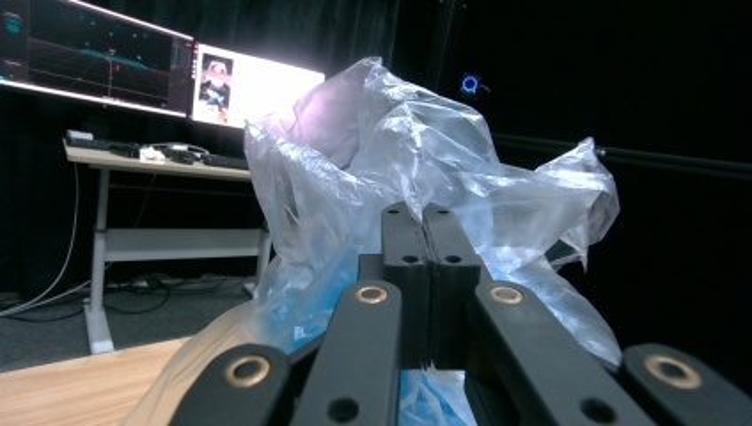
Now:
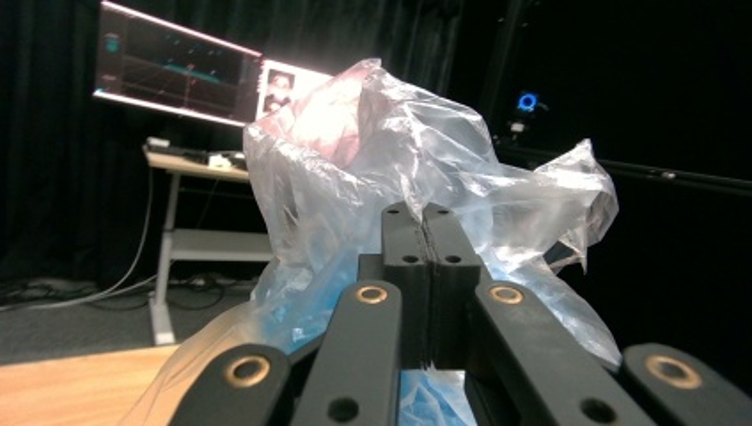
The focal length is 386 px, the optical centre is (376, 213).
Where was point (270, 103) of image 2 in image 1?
[206, 91]
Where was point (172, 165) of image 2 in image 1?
[99, 160]
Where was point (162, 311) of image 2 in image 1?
[99, 318]
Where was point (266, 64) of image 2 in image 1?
[200, 49]
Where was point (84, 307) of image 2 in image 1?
[5, 321]
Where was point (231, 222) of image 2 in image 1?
[172, 219]
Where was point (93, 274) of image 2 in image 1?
[14, 283]
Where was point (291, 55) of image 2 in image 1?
[228, 39]
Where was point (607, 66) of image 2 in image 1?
[543, 47]
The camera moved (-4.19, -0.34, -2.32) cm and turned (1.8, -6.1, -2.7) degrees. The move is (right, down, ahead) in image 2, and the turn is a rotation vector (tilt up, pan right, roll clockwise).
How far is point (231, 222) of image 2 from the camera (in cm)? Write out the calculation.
Match in image 1: (172, 219)
Lens distortion: small
With the camera's turn undone = (172, 219) rotated by (-1.8, 6.1, 2.7) degrees = (222, 222)
Disparity in x = 222 - 231 = -9 px, too small to triangulate
Depth by eye ≈ 197.8 cm
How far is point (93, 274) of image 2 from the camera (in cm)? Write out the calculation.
Match in image 1: (14, 283)
Lens distortion: small
With the camera's turn undone = (14, 283) rotated by (-1.8, 6.1, 2.7) degrees = (80, 274)
Disparity in x = 80 - 93 = -13 px
Pixels from centre = 80 - 376 = -296 px
Depth = (focal length * move right - pixels from centre * move ahead) / disparity = (386 * (-4.19) - (-296) * (-2.32)) / (-13) = (-1617.34 - 686.72) / (-13) = -2304.06 / (-13) = 177.2 cm
